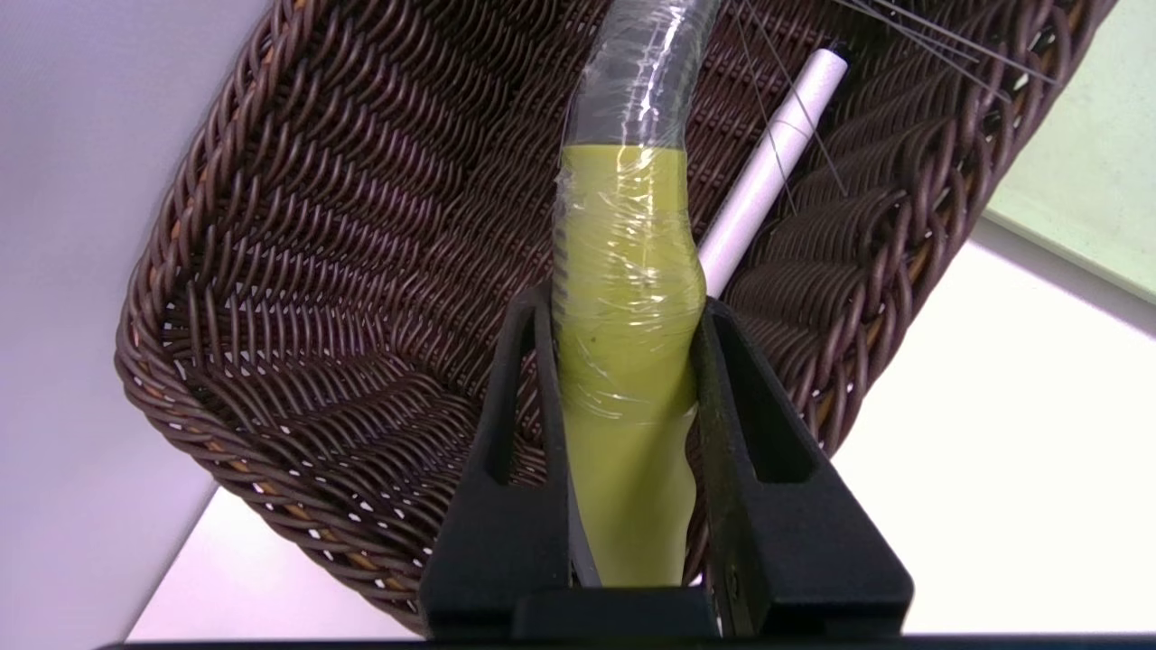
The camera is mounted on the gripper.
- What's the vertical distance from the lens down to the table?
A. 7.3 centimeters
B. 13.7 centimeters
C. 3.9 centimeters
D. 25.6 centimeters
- D
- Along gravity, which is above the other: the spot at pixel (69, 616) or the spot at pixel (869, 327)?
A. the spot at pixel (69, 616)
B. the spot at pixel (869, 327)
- B
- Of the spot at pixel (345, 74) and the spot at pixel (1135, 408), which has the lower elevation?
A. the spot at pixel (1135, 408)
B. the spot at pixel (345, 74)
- A
